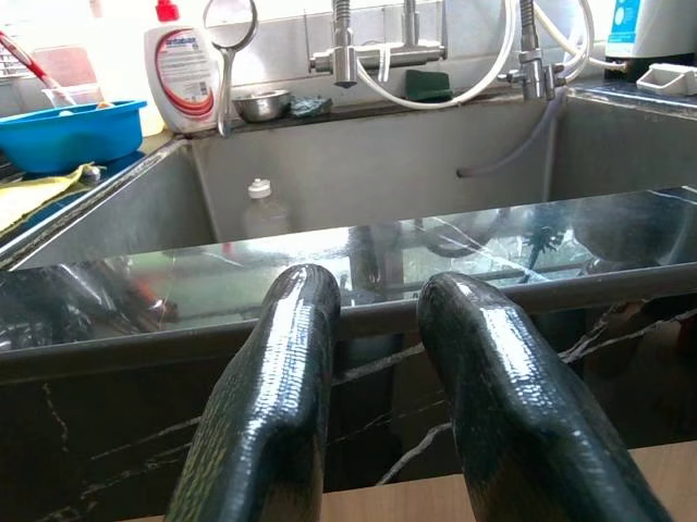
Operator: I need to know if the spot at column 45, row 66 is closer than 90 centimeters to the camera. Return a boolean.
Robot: True
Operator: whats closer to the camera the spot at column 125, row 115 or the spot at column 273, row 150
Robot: The spot at column 125, row 115 is closer to the camera.
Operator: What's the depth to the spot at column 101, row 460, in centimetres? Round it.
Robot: The depth is 18 centimeters.
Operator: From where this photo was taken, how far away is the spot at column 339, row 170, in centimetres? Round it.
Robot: About 63 centimeters from the camera.
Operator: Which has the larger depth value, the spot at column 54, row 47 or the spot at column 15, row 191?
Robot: The spot at column 54, row 47.
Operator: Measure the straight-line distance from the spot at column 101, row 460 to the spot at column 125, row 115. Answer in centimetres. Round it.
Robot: Estimated: 40 centimeters.
